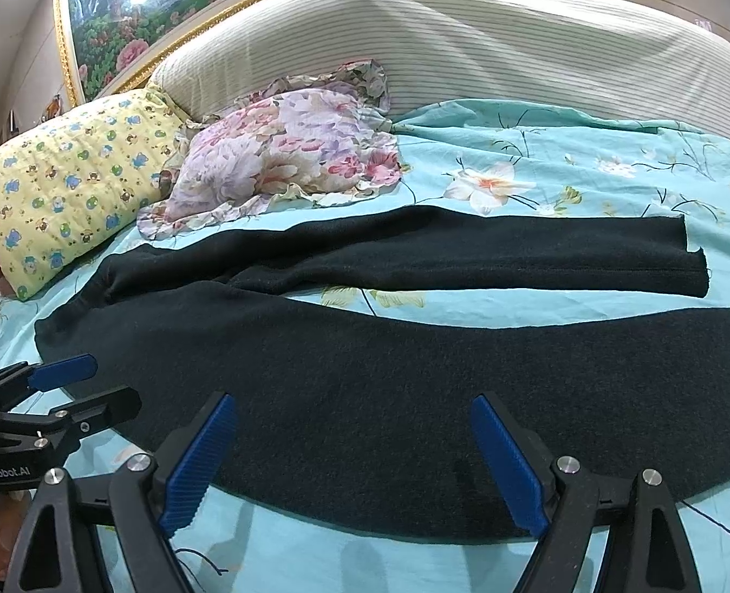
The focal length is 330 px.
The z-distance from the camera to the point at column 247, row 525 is 4.7 in.
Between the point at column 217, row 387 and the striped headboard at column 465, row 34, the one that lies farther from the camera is the striped headboard at column 465, row 34.
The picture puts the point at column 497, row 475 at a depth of 3.3 in.
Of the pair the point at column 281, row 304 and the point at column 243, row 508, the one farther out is the point at column 281, row 304.
